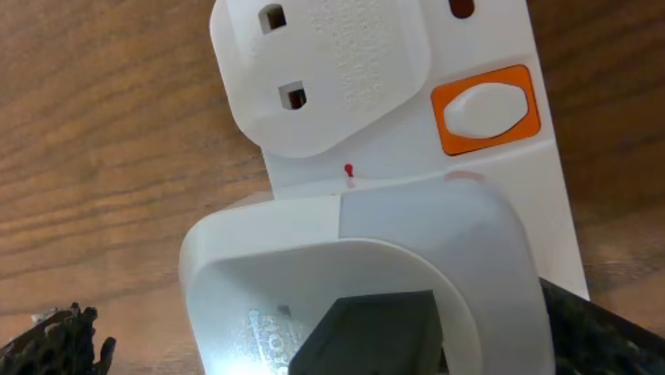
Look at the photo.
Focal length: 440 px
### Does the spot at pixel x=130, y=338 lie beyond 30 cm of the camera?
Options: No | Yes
No

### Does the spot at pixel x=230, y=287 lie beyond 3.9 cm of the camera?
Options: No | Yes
Yes

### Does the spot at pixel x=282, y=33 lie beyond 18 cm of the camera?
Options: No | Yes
No

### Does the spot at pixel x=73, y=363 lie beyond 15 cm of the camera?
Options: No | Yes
No

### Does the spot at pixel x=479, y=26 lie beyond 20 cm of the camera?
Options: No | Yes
No

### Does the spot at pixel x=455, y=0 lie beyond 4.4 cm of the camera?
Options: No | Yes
Yes

